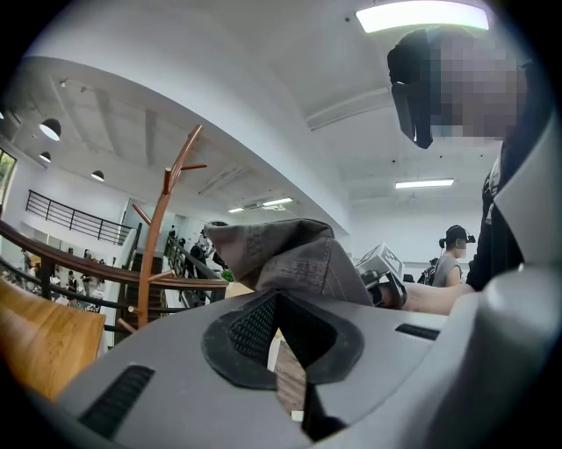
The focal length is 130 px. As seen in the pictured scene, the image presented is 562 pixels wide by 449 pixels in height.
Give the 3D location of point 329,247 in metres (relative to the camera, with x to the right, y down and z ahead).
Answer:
(0.039, 0.019, 0.103)

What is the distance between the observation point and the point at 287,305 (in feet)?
0.281

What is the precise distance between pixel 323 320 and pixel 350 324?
1.4 centimetres

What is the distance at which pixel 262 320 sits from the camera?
0.253 feet

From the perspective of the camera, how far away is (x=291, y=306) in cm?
8.3

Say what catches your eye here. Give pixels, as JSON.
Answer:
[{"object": "wooden coat rack", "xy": [153, 238]}, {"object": "cap", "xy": [290, 253]}]

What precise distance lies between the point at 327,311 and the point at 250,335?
0.048 metres

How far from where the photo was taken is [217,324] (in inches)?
2.11

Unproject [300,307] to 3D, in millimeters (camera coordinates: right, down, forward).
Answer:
(12, 53, 75)

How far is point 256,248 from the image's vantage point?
0.119 meters

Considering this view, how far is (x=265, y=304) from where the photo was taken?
0.080 m

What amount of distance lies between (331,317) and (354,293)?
0.045 m

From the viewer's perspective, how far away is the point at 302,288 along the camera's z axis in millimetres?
100

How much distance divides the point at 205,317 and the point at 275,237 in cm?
8.0

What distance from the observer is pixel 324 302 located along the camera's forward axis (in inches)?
3.08
